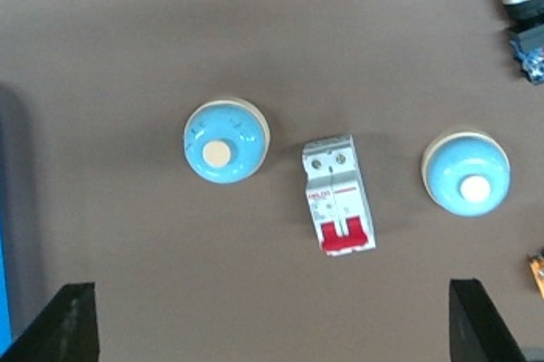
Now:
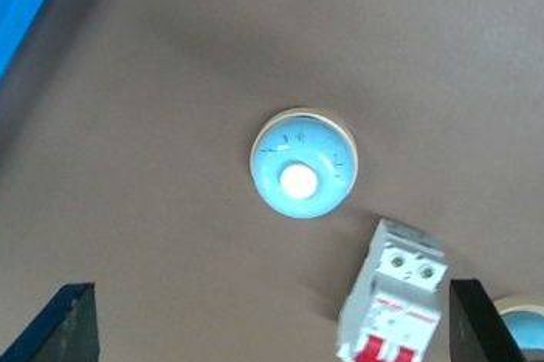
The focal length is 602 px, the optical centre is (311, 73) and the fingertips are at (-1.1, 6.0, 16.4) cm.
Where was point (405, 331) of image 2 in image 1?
[342, 207]
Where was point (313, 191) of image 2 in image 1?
[230, 153]
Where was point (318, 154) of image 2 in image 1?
[220, 127]
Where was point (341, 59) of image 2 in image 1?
[206, 55]
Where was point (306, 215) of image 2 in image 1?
[246, 174]
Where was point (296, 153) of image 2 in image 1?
[206, 136]
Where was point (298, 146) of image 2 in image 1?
[203, 130]
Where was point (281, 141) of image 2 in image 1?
[192, 135]
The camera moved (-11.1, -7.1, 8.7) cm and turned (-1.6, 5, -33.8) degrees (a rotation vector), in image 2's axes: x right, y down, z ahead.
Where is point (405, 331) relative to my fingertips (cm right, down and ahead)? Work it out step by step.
Same point in image 1: (342, 207)
Lens distortion: small
Corrected for the turn = (342, 207) rotated by (1.6, -5, 33.8) degrees = (217, 171)
Shift in x = 217 - 405 = -188 px
Pixels from centre = 217 - 311 = -94 px
Depth = (focal length * move right - pixels from centre * move ahead) / shift = (602 * (-11.1) - (-94) * 8.7) / (-188) = (-6682.2 - (-817.8)) / (-188) = -5864.4 / (-188) = 31.2 cm
Right of the camera = (x - centre x) * depth / focal length = (405 - 311) * 31.2 / 602 = 4.9 cm
Down from the camera = (y - centre y) * depth / focal length = (331 - 73) * 31.2 / 602 = 13.4 cm
Offset = (right, down, depth) - fingertips = (4.9, 13.4, 31.2) - (-1.1, 6.0, 16.4) = (6.0, 7.4, 14.8) cm
If I closed now, would that point be between the fingertips? no
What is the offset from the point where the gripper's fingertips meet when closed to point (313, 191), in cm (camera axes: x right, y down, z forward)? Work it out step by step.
Same point in image 1: (230, 153)
Lens distortion: small
Corrected for the turn = (230, 153) rotated by (1.6, -5, 33.8) degrees = (152, 64)
Shift in x = 152 - 313 = -161 px
Pixels from centre = 152 - 311 = -159 px
Depth = (focal length * move right - pixels from centre * move ahead) / shift = (602 * (-11.1) - (-159) * 8.7) / (-161) = (-6682.2 - (-1383.3)) / (-161) = -5298.9 / (-161) = 32.9 cm
Right of the camera = (x - centre x) * depth / focal length = (313 - 311) * 32.9 / 602 = 0.1 cm
Down from the camera = (y - centre y) * depth / focal length = (191 - 73) * 32.9 / 602 = 6.4 cm
Offset = (right, down, depth) - fingertips = (0.1, 6.4, 32.9) - (-1.1, 6.0, 16.4) = (1.2, 0.4, 16.5) cm
If I closed now, would that point be between the fingertips? no
